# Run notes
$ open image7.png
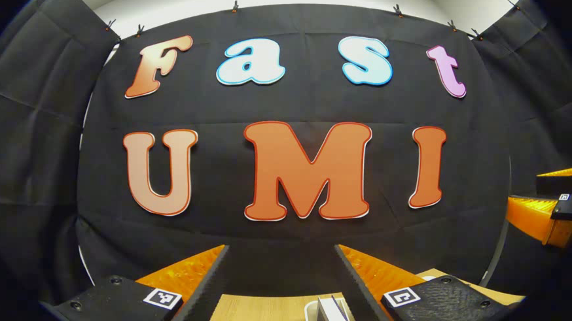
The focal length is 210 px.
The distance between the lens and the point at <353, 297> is 8.8 centimeters.
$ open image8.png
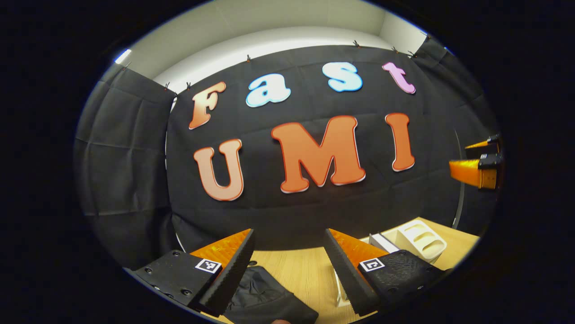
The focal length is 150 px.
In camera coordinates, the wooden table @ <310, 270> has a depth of 47.7 centimeters.
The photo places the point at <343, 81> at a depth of 57.5 centimeters.
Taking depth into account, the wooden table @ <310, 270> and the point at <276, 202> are 40.4 centimeters apart.
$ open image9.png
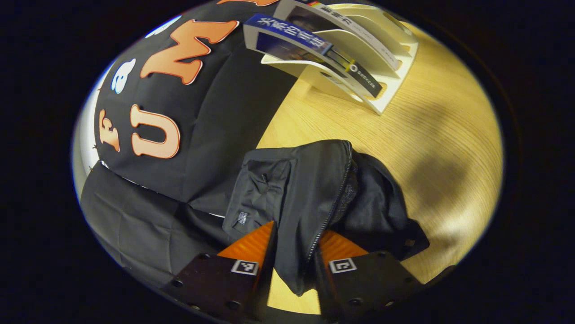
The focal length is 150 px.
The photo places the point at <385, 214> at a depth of 11.5 centimeters.
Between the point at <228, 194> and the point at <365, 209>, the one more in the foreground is the point at <365, 209>.
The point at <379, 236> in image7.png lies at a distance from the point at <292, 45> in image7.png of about 81.1 centimeters.
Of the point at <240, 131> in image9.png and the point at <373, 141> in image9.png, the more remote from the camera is the point at <240, 131> in image9.png.
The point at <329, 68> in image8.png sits 58.1 centimeters from the camera.
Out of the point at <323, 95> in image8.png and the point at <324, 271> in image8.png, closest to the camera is the point at <324, 271> in image8.png.
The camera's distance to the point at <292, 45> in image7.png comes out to 63.8 centimeters.
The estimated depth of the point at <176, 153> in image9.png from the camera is 58.3 centimeters.
